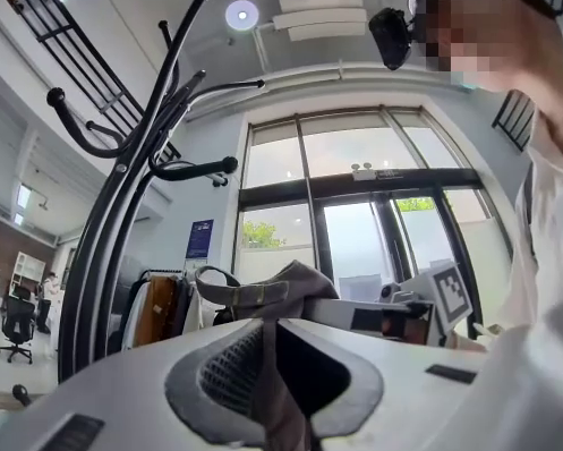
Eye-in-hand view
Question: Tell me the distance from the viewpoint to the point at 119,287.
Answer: Depth: 4.3 ft.

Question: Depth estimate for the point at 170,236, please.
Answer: It's about 6.0 ft away.

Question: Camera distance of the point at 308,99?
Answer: Maybe 8.6 ft.

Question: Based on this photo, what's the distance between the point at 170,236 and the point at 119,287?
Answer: Somewhere around 2.7 ft.

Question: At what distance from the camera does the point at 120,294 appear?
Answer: Looks like 4.2 ft.

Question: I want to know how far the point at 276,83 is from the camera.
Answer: 8.4 ft or so.

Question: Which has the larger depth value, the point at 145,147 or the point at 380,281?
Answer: the point at 380,281

